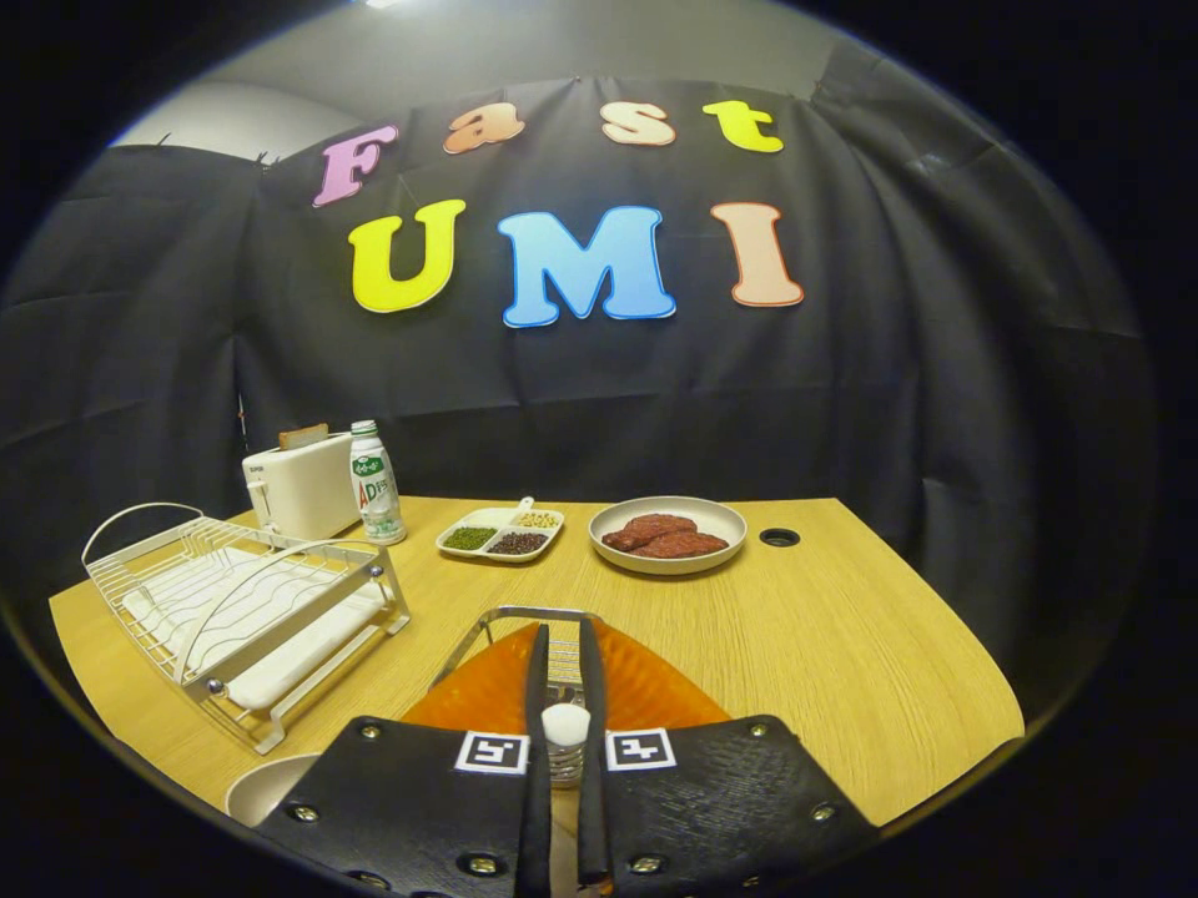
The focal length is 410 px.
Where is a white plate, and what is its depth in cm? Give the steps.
Location: (716, 519)
Edges: (590, 535), (745, 535)
Span in pixels = 745 − 590 = 155 px
Real span ≈ 20.5 cm
Distance from the camera = focal length × real span / span in pixels = 410 × 20.5 / 155 = 54.2 cm
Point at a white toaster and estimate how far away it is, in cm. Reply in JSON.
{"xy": [301, 494], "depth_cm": 48.4}
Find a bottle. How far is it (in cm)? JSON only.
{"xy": [367, 457], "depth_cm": 50.5}
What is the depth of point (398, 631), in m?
0.339
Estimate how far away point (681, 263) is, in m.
0.722
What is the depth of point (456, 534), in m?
0.554
